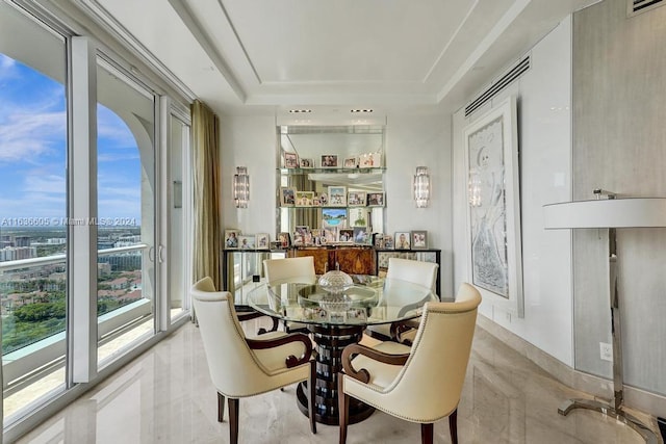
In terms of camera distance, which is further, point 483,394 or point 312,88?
point 312,88

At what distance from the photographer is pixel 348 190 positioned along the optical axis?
4.67 m

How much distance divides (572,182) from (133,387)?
3875mm

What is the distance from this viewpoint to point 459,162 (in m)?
4.33

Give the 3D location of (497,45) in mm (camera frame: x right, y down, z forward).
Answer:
(1532, -1643, 2771)

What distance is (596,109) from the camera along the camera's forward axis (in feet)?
7.45

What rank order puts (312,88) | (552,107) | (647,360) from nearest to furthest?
(647,360), (552,107), (312,88)

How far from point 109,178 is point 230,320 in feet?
7.07

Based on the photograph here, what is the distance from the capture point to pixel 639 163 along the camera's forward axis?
2.09 meters

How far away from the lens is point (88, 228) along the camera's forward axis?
2322mm

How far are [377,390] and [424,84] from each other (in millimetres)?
3611

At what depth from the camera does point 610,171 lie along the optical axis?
2.21m

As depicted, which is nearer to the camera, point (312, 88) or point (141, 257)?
point (141, 257)

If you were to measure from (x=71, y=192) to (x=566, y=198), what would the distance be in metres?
3.92

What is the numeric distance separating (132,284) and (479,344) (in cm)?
378

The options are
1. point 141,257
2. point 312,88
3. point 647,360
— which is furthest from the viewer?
point 312,88

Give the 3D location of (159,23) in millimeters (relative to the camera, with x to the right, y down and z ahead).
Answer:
(-1388, -1593, 2391)

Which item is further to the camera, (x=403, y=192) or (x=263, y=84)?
(x=403, y=192)

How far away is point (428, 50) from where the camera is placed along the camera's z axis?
3104mm

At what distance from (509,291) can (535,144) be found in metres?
1.45

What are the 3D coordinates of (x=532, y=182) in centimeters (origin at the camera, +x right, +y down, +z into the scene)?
(189, -37, 283)

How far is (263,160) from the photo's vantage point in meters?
4.54

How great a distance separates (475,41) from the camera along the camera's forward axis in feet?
9.52
